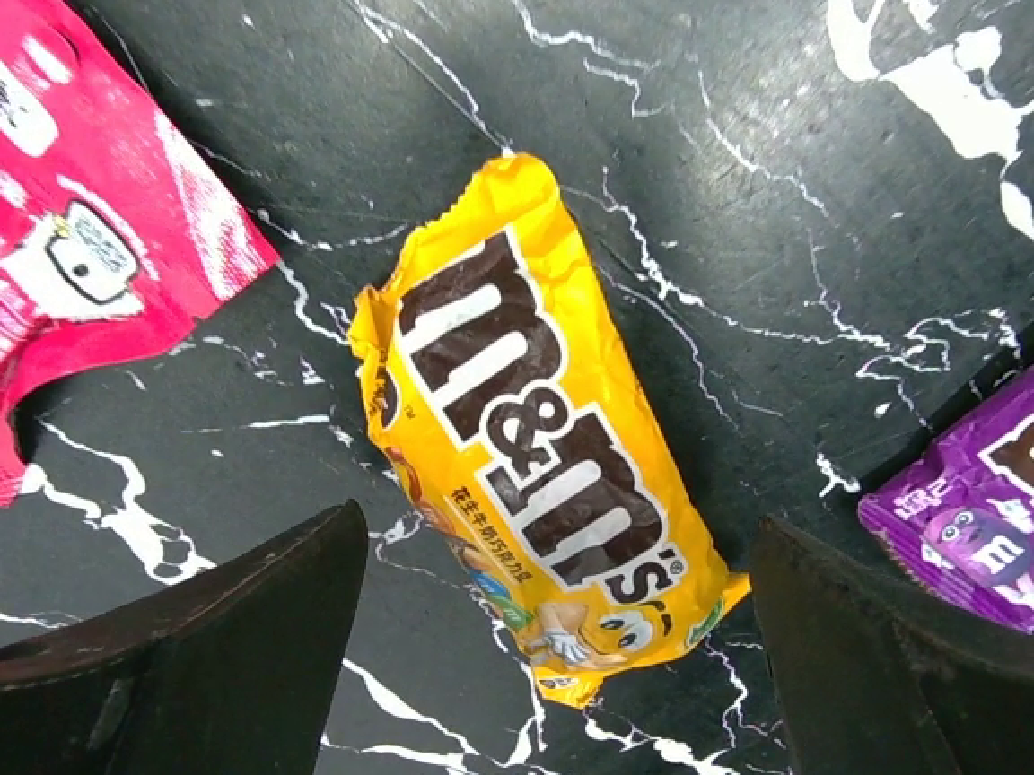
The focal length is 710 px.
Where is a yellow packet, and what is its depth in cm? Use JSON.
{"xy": [512, 422], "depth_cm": 13.1}
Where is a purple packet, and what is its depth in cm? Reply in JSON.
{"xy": [1024, 503], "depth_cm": 15.7}
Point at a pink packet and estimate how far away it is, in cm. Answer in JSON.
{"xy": [126, 241], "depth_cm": 11.9}
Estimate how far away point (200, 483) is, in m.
0.16
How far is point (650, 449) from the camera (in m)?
0.14
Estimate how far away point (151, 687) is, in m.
0.07
